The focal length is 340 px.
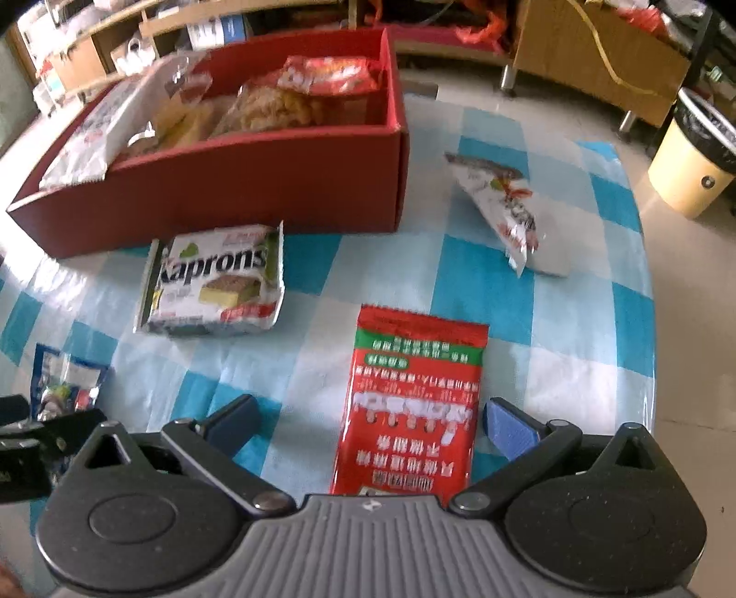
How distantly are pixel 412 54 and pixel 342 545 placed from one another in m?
1.086

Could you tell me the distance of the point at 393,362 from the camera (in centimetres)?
14.7

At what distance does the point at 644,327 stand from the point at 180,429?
23.7 cm

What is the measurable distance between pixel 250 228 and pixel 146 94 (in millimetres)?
122

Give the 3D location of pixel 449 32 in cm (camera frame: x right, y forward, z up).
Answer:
(18.7, 58.7, 68.4)

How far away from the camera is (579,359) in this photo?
0.156 metres

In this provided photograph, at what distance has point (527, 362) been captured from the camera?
0.513 ft

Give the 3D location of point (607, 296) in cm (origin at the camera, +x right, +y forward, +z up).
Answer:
(14.2, 17.1, 1.5)

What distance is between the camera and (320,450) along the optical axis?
0.141 m

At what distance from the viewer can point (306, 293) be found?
0.172m

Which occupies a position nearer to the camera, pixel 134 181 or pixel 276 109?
pixel 134 181

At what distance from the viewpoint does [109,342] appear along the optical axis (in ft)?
0.524

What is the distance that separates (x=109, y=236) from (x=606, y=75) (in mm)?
942

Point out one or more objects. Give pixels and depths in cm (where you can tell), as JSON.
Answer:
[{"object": "cream waste bin", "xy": [689, 169]}, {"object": "white chilli-printed packet", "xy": [505, 207], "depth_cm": 17.6}]

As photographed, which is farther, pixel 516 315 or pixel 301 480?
pixel 516 315

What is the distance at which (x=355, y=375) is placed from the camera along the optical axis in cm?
14.6

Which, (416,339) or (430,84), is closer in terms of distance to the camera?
(416,339)

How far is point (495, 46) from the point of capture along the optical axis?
59.2cm
